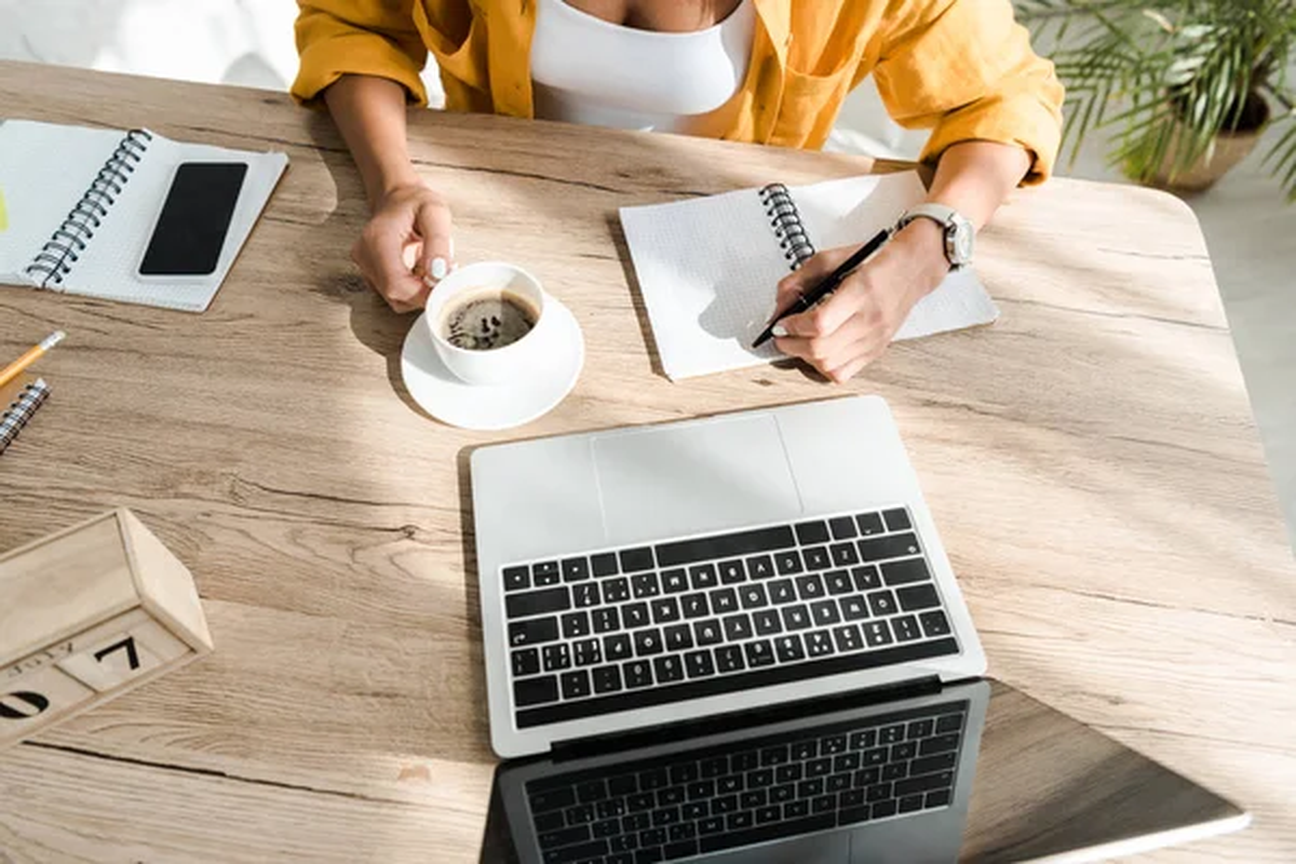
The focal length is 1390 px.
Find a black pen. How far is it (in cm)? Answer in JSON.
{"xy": [826, 284], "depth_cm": 103.2}
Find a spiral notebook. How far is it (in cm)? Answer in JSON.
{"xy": [754, 253], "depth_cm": 108.8}
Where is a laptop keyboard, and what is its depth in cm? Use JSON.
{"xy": [718, 616], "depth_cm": 91.5}
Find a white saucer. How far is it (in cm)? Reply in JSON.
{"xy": [500, 396], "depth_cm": 101.5}
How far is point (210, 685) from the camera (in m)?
0.904
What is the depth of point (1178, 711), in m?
0.886
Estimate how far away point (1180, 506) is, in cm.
96.3
